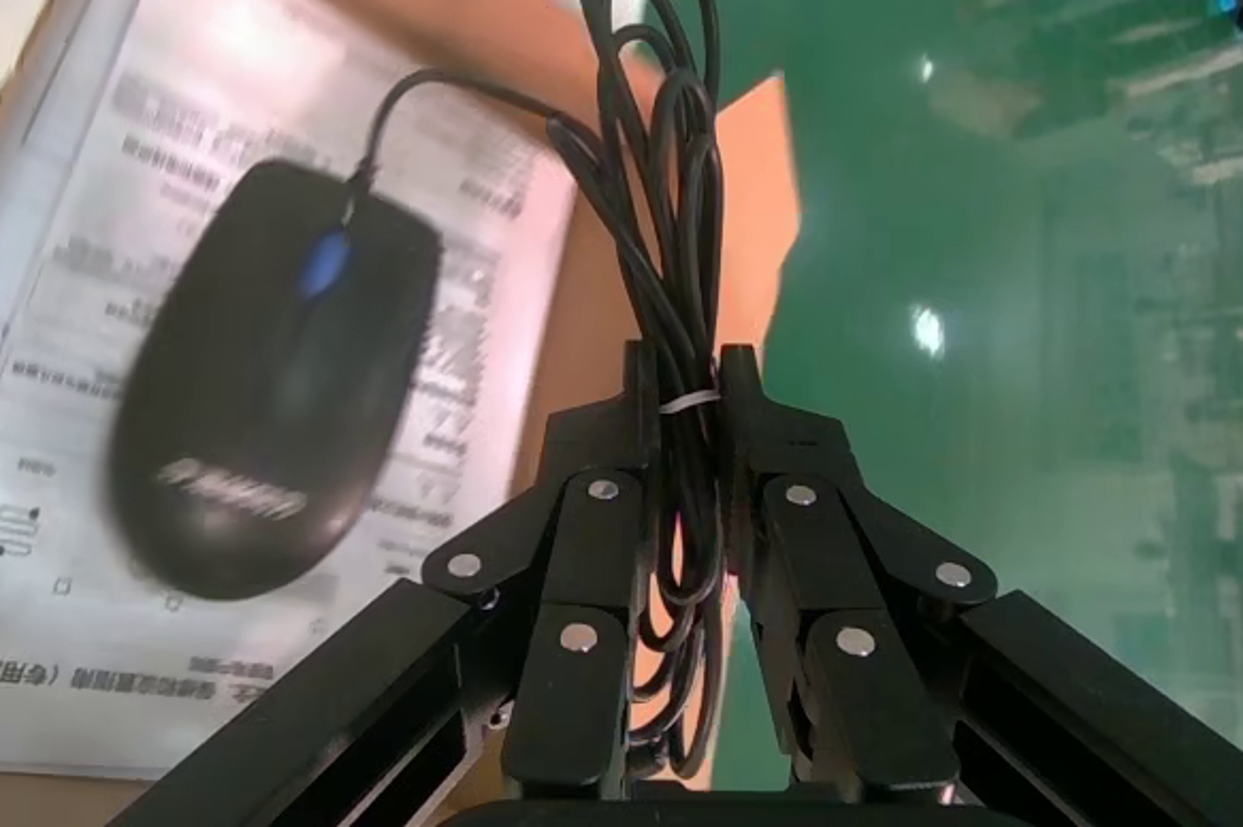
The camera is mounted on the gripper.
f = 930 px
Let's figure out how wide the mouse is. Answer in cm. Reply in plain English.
The physical width of the mouse comes out to 6.8 centimeters.
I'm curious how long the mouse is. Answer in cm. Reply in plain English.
In the real world, the longest dimension of the mouse is about 11.5 centimeters.
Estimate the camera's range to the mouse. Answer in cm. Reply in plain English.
The depth at the mouse is 24.5 centimeters.
